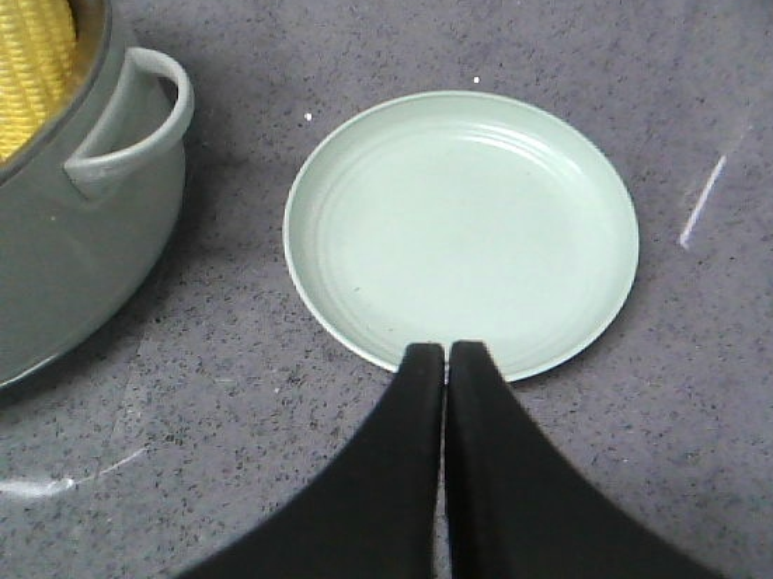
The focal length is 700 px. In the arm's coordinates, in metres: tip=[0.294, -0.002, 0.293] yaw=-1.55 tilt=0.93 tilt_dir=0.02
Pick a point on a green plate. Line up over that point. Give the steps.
Green plate: at (463, 215)
Spot straight below the gripper: (436, 563)
Offset right in the image: about 0.012 m
Offset up in the image: about 0.186 m
Image right, in the arm's axes = (cos(yaw), sin(yaw)) = (cos(-1.55), sin(-1.55)) = (0.021, -1.000)
Image up, in the arm's axes = (-sin(yaw), cos(yaw)) = (1.000, 0.021)
Move = offset right * image right + offset up * image up = 0.012 * (0.021, -1.000) + 0.186 * (1.000, 0.021) = (0.186, -0.008) m
Target = tip + move = (0.294, -0.002) + (0.186, -0.008) = (0.480, -0.010) m
Length of the move = sqrt(0.186^2 + (-0.008)^2) = 0.186 m
Lined up already (within 0.02 m)? 0.186 >= 0.02, so no
